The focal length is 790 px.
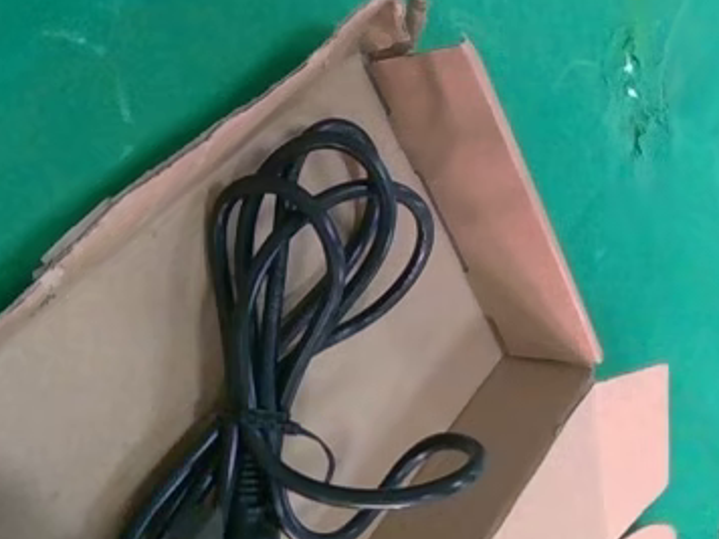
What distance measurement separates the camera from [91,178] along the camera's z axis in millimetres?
263

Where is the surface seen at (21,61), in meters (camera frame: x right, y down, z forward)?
(-0.103, -0.064, 0.245)

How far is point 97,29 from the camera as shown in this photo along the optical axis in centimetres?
25.9

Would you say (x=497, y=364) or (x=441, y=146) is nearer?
(x=441, y=146)

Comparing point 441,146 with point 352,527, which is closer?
point 352,527

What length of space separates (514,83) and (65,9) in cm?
22.9

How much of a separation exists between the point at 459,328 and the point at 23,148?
0.216 meters

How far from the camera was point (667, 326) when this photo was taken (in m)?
0.528

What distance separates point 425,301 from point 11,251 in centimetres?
18.3

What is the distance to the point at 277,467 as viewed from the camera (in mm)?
278

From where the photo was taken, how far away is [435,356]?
0.377 meters

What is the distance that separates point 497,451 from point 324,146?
0.168 meters

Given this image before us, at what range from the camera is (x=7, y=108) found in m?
0.244

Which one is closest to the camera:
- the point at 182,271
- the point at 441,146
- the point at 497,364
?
the point at 182,271

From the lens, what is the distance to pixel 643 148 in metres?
0.489

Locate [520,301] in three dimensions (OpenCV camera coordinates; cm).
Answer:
(7.7, 1.5, 37.4)

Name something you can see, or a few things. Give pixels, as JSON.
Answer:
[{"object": "cable", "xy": [299, 293]}]

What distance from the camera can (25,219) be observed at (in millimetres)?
250
